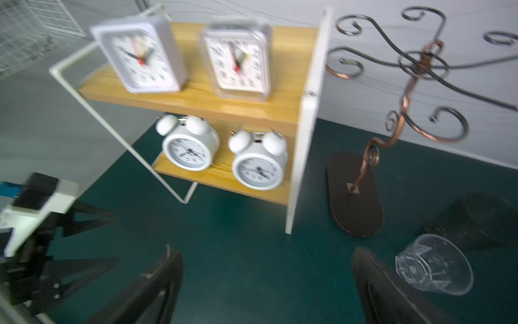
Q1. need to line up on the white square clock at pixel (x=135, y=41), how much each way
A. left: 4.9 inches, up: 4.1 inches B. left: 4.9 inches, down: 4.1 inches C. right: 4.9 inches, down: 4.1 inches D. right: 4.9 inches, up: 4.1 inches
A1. A

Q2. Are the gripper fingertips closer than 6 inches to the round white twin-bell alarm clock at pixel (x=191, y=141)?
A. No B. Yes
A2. A

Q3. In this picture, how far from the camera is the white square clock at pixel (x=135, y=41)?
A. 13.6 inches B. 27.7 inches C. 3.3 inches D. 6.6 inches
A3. D

